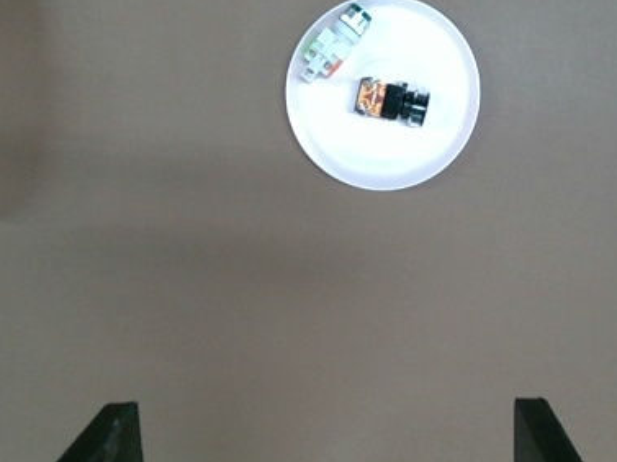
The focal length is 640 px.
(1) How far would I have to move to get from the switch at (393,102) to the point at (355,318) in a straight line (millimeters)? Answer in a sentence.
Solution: It's about 223 millimeters.
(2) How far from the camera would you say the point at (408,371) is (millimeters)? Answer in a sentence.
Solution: It's 663 millimeters away.
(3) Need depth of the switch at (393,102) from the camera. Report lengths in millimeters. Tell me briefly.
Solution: About 595 millimeters from the camera.
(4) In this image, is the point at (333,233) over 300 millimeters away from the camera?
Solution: Yes
